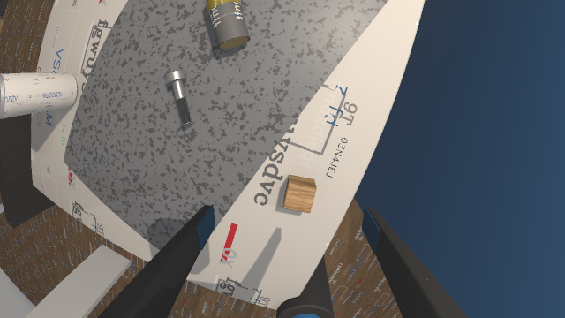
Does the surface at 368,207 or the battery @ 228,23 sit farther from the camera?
The surface at 368,207
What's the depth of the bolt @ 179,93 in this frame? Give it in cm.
22.9 cm
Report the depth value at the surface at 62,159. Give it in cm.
27.6 cm
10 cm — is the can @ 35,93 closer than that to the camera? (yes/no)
No
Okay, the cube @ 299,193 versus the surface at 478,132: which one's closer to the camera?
The cube @ 299,193
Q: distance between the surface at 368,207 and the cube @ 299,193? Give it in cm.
72.4 cm
